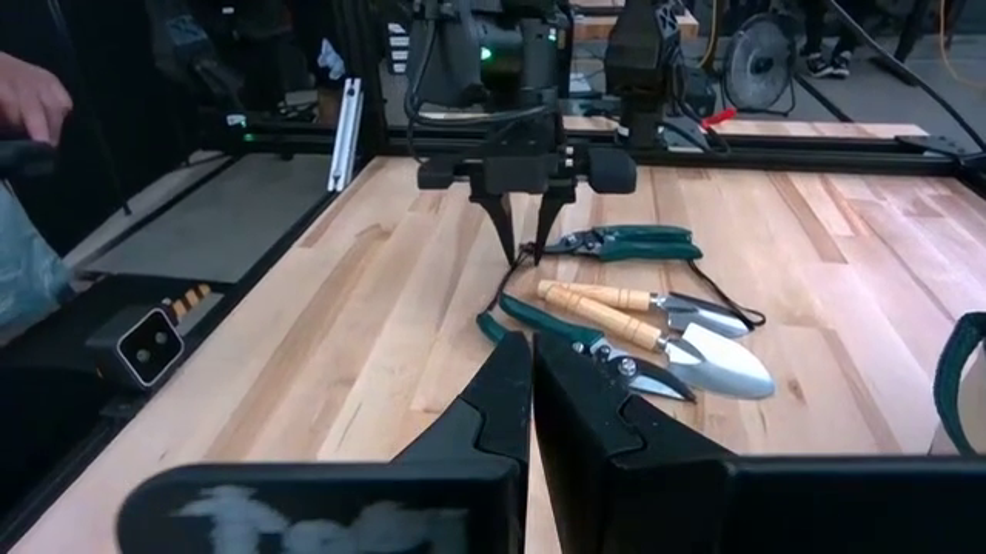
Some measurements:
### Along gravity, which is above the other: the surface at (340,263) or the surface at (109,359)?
the surface at (109,359)

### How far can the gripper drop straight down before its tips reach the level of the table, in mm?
190 millimeters

